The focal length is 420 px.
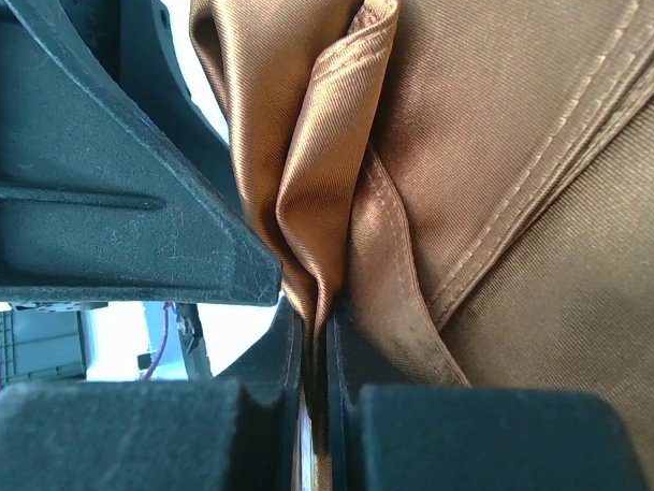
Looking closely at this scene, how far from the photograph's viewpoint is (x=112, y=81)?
0.098 meters

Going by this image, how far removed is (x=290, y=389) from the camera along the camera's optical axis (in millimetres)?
71

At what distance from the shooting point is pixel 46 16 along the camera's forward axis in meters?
0.087

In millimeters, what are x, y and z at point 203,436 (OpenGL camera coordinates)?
(-9, -14, -31)

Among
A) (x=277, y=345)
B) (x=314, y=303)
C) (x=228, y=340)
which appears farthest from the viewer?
(x=228, y=340)

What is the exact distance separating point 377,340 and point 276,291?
3.7 centimetres

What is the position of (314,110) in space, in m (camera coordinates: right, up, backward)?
(-0.003, 0.034, -0.107)

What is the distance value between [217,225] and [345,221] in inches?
1.62

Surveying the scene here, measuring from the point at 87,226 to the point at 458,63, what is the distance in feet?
0.314

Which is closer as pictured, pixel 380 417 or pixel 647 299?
pixel 380 417

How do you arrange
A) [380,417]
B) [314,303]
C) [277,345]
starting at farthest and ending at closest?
[314,303], [277,345], [380,417]

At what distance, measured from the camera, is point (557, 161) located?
80 mm

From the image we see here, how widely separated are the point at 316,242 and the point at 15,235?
75 mm

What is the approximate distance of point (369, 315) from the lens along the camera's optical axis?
5.05 inches

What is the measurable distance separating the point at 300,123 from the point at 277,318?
0.053m

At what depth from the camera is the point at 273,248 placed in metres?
0.118

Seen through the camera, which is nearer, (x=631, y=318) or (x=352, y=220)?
(x=631, y=318)

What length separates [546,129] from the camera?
0.082m

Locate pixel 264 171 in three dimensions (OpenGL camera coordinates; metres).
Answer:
(-0.017, 0.020, -0.114)

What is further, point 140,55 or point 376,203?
point 140,55

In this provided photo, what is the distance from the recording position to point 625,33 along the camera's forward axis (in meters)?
0.069

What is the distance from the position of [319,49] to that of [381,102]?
0.077 ft

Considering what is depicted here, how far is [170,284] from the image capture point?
0.338ft
